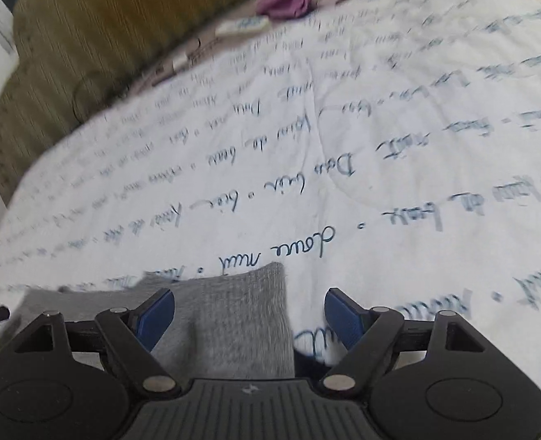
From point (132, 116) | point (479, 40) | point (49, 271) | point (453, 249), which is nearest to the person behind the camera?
point (453, 249)

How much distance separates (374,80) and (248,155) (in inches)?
6.00

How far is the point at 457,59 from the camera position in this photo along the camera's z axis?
23.4 cm

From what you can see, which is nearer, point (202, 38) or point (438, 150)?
point (438, 150)

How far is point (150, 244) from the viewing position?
0.274m

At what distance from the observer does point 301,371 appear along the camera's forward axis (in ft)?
0.479

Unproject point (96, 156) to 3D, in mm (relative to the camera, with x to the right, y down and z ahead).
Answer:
(-307, -113, 471)

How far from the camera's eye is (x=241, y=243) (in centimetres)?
23.0

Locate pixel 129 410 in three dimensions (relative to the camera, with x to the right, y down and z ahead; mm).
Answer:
(-27, 37, 47)

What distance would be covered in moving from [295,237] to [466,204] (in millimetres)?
119

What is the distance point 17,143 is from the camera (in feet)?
2.365

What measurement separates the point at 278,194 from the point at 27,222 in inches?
21.58

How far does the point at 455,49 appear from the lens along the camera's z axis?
240mm

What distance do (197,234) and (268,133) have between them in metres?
0.123

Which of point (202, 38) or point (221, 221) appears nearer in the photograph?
point (221, 221)

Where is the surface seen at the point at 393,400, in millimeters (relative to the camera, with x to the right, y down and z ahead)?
(26, 37, 51)

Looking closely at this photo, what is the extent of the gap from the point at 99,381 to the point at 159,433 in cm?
2.0

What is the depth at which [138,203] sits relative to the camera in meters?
0.324

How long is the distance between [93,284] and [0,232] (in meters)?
0.550

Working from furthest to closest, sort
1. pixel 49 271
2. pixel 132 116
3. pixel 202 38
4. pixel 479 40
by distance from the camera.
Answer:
pixel 202 38 > pixel 132 116 > pixel 49 271 > pixel 479 40

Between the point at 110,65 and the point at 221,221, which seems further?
the point at 110,65

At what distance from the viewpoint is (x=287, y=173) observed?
0.833 ft

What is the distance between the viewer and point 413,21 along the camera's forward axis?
0.307 metres
